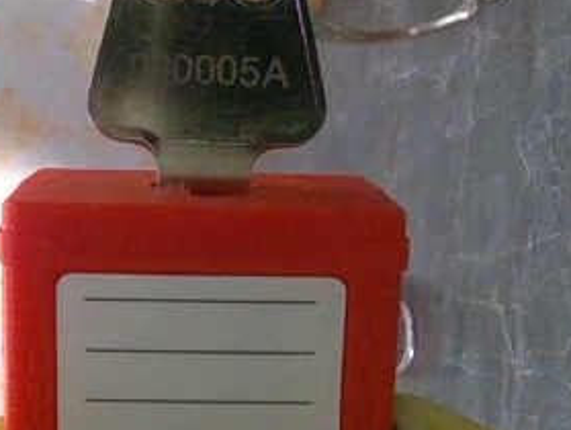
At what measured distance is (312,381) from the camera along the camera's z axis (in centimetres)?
7.6

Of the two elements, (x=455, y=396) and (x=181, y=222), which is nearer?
(x=181, y=222)

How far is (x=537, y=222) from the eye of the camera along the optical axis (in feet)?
0.782

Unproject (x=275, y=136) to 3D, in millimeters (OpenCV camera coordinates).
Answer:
(-1, -8, 82)

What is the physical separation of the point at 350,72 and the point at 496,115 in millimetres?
123

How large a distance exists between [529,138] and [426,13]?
84 millimetres

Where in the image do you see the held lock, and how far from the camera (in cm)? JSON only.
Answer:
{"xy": [197, 410], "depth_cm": 7.6}

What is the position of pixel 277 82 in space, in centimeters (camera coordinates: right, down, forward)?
(-0.1, -1.3, 8.1)

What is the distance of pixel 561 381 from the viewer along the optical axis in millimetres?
226

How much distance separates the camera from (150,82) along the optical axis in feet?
0.264

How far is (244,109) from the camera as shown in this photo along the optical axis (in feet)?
0.266

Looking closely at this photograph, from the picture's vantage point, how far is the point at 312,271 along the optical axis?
75 millimetres

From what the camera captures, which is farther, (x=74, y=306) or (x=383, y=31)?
(x=383, y=31)

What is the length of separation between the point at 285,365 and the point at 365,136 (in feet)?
0.935

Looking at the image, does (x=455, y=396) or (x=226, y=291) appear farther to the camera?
(x=455, y=396)

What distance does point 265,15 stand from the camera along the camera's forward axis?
8.1 centimetres

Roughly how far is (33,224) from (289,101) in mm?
28

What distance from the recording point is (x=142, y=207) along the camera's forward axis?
0.073 m
